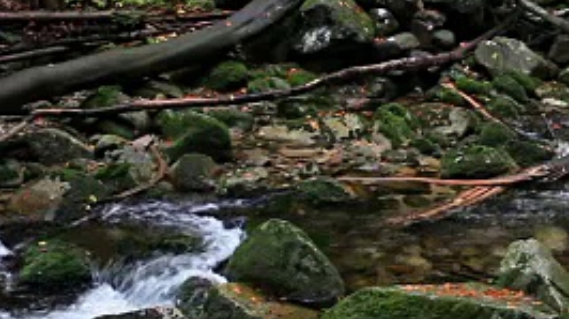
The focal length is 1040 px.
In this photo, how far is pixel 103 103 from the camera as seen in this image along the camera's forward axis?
1085 centimetres

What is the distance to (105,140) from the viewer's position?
34.2 feet

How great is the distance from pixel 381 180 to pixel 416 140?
3.59 feet

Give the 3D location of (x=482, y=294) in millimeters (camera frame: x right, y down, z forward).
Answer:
(1212, 827, 6305)

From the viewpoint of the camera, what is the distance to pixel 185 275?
26.0 feet

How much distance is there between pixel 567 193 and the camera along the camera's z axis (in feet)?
31.2

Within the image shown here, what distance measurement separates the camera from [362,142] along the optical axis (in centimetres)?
1084

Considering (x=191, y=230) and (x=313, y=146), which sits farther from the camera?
(x=313, y=146)

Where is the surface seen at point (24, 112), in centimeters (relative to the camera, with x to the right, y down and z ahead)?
(-250, -45, 1053)

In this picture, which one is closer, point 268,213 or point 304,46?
point 268,213

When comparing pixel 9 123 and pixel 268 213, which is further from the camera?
pixel 9 123

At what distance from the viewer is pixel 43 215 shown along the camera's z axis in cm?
908

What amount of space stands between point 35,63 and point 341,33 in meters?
3.35

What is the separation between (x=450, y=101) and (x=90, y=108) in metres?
3.92

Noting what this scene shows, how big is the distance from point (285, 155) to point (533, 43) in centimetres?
438

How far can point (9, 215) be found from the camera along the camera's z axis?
9.11 meters

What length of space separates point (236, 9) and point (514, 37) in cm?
355

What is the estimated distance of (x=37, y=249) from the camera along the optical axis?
807 centimetres

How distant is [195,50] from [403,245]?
3798 millimetres

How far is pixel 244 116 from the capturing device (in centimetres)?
1126

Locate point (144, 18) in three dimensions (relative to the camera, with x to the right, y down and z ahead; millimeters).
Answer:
(-1563, -1590, 12174)
